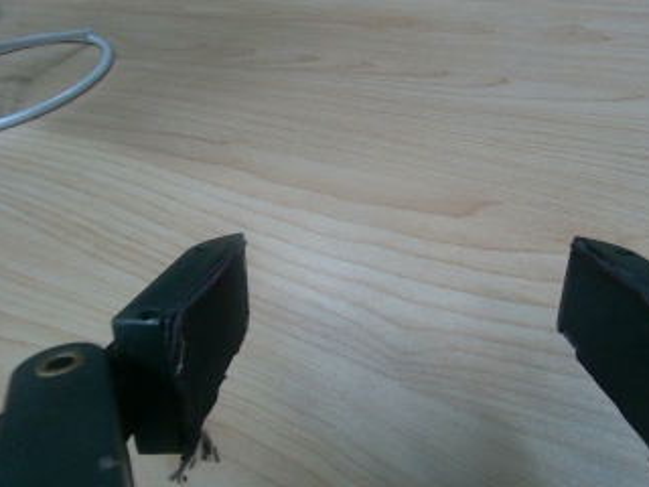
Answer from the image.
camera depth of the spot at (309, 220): 18.2 centimetres.
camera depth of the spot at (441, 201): 17.7 centimetres.
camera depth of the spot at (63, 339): 16.2 centimetres.
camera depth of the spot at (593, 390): 11.8 centimetres.
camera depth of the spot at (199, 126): 24.5 centimetres.
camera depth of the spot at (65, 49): 35.1 centimetres.
